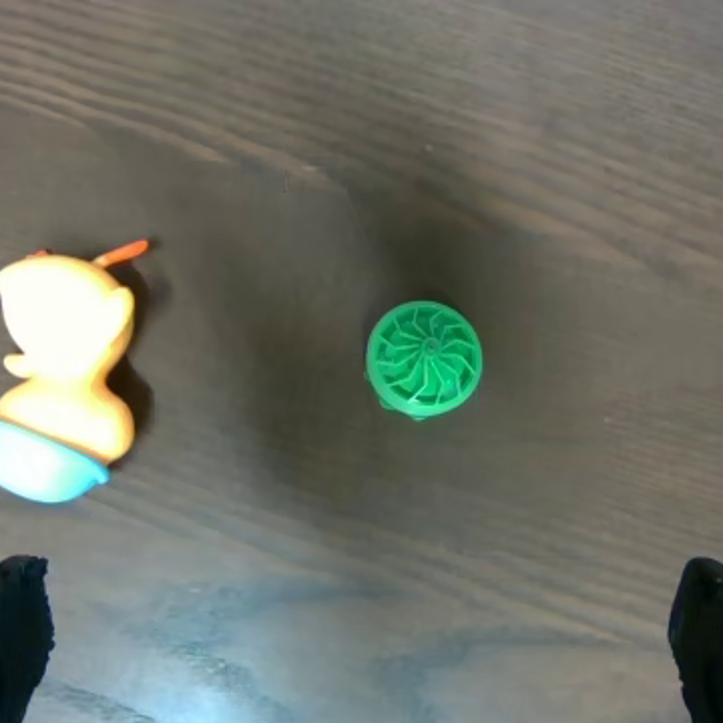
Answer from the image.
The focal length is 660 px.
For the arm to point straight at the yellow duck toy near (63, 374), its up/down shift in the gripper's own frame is 4.8 cm down.
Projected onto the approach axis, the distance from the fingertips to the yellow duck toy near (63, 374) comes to 16.3 cm.
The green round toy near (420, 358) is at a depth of 28.5 cm.
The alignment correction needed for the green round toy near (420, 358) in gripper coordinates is 3.0 cm right and 5.1 cm down.
